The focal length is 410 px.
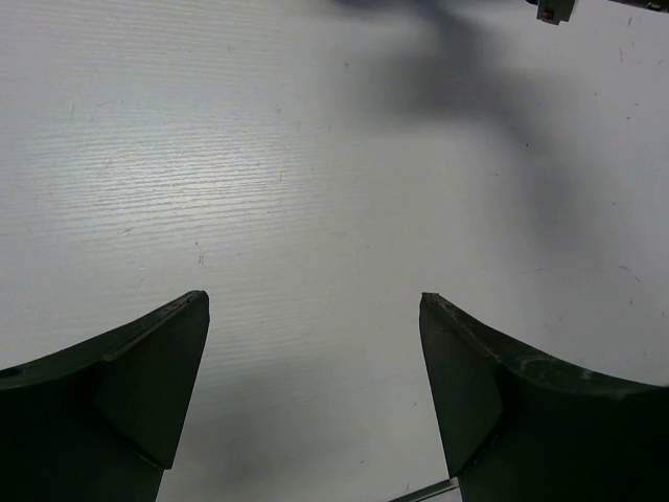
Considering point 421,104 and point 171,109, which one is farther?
point 421,104

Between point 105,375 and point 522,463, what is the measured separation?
8.1 centimetres

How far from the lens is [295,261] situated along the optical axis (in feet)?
0.980

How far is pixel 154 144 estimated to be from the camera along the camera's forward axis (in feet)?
0.886

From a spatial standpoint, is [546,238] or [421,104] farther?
[546,238]

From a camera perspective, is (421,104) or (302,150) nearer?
(302,150)

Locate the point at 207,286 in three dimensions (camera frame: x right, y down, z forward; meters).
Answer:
(-0.080, 0.021, 0.277)

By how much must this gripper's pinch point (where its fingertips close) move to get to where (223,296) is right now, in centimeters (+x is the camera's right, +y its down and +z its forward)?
(-6.5, 1.2, 13.1)

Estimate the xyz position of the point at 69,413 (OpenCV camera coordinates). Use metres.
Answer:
(-0.045, 0.028, 0.071)

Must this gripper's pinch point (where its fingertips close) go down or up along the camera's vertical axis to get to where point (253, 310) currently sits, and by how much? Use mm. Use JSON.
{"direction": "down", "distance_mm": 22}

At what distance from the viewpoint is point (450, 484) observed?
333 millimetres

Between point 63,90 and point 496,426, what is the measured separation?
0.296m

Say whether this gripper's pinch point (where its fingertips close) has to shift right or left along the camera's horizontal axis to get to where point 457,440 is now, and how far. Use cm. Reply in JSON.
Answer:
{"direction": "right", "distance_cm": 3.9}

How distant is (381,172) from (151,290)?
0.191 metres

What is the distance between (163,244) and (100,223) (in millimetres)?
39

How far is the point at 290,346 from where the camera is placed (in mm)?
294

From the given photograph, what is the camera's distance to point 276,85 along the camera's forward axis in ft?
0.989

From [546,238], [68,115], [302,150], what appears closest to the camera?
[68,115]

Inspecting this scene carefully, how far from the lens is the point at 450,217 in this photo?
1.140ft

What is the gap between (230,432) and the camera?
10.89 inches

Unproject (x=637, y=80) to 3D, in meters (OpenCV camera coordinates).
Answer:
(0.339, -0.191, 0.444)

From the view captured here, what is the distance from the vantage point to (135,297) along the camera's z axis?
0.857ft

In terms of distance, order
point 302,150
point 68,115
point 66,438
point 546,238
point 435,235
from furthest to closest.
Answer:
1. point 546,238
2. point 435,235
3. point 302,150
4. point 68,115
5. point 66,438

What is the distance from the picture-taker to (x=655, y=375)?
0.427m

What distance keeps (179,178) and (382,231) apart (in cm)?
15.5

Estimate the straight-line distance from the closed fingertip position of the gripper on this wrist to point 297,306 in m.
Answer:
0.151

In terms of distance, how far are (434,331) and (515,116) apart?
329 millimetres
